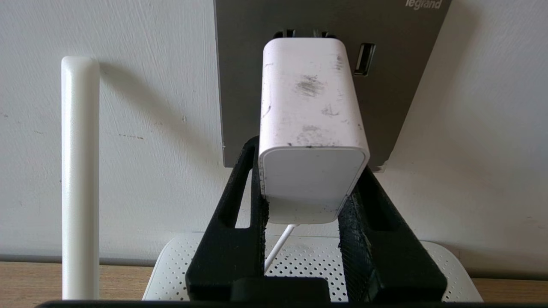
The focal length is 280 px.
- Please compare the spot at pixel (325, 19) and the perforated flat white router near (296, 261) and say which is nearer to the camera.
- The spot at pixel (325, 19), I think.
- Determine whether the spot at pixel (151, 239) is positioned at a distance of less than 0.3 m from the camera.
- yes
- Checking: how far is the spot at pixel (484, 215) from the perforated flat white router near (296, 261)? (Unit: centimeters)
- Best guess: 13.4 cm.
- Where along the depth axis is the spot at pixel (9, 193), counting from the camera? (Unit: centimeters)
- 17.8 cm from the camera.
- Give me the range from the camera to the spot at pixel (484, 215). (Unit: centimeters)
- Roughly 18.9 cm from the viewpoint.
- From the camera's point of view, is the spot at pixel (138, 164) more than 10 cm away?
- yes
